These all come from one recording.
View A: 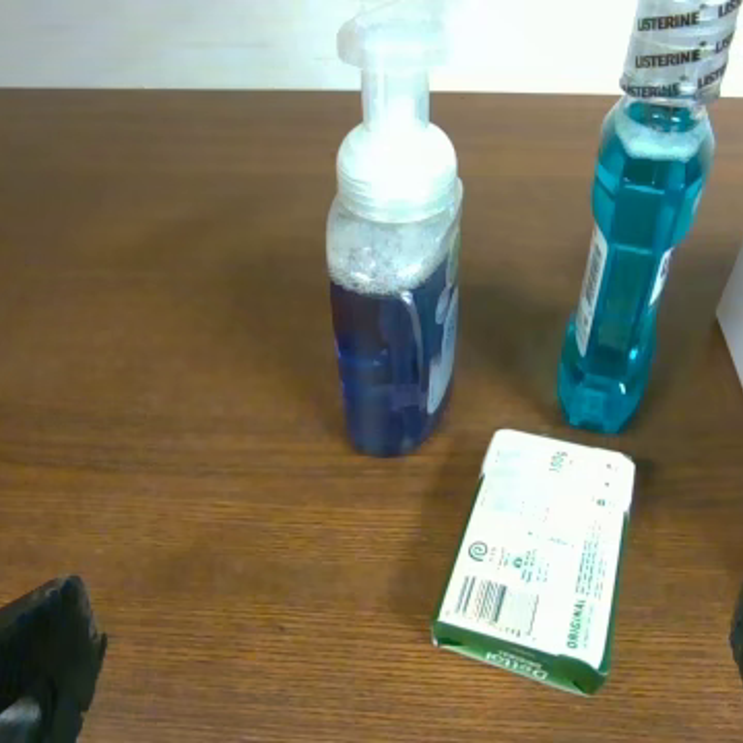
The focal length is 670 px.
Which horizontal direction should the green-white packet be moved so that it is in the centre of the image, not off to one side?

left

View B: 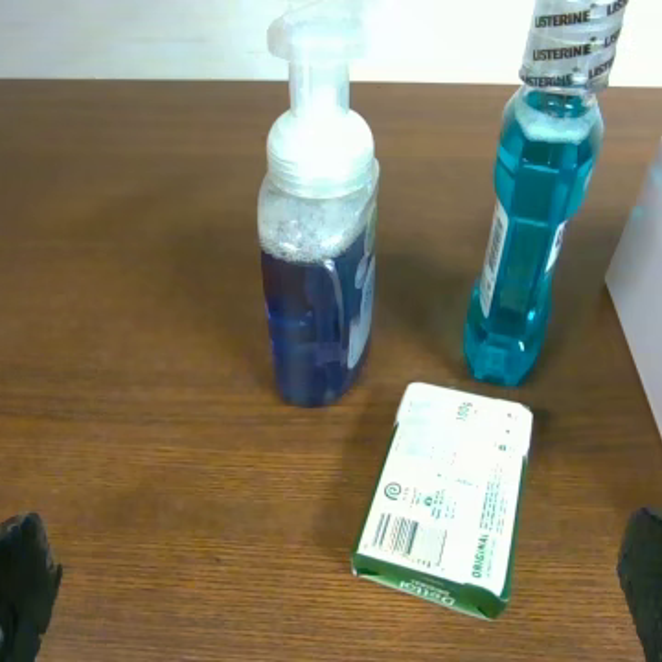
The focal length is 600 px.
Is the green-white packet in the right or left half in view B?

right

